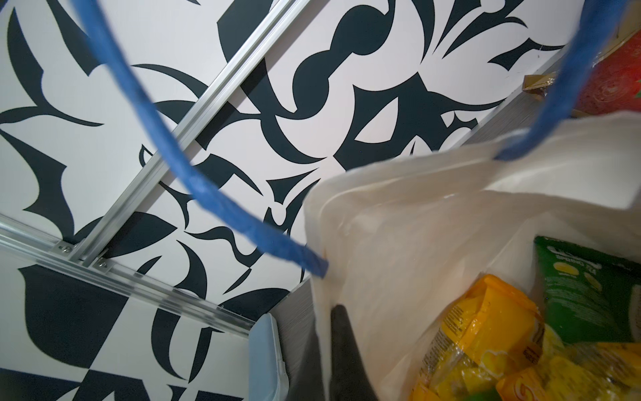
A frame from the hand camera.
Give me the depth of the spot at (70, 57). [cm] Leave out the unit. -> 30.2
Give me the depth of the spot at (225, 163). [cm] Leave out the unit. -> 41.5
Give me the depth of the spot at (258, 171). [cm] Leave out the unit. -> 44.0
